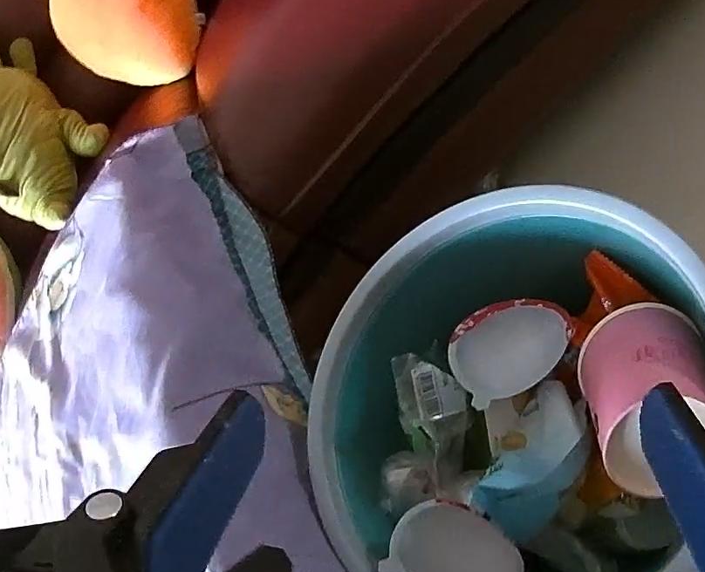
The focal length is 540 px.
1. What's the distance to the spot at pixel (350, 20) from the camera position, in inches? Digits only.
20.4
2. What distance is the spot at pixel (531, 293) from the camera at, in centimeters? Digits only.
32.3
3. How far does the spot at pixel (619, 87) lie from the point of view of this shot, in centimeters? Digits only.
72.9
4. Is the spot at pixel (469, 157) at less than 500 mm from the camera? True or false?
False.
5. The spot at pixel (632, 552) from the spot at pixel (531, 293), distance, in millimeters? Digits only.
177
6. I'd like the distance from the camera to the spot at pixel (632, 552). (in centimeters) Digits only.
26.0
